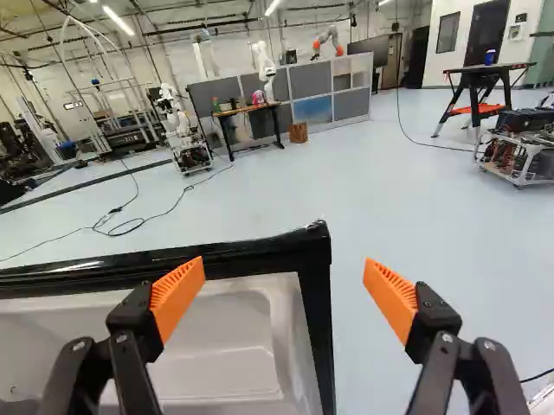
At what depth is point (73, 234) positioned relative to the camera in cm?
206.6

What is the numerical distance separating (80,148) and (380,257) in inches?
304.24

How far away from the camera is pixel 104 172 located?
4011mm

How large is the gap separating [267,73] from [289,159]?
1231 millimetres

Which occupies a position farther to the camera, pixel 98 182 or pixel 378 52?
pixel 378 52

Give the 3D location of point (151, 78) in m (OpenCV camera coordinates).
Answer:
(-4.263, -4.387, 6.403)

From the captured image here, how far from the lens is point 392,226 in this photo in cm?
145.6

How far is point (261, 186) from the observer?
236.0 cm

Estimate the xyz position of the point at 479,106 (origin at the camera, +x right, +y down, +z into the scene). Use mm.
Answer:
(2502, -1423, 2592)

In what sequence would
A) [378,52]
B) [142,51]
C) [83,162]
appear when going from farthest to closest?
1. [378,52]
2. [142,51]
3. [83,162]

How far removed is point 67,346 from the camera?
94 mm

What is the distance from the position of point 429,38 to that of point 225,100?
768.3 cm

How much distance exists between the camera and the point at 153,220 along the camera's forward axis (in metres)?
2.063

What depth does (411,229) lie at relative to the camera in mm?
1407

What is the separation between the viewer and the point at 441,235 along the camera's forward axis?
131.9cm

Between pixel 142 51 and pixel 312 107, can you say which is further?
pixel 142 51

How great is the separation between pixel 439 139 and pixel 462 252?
2.316 m
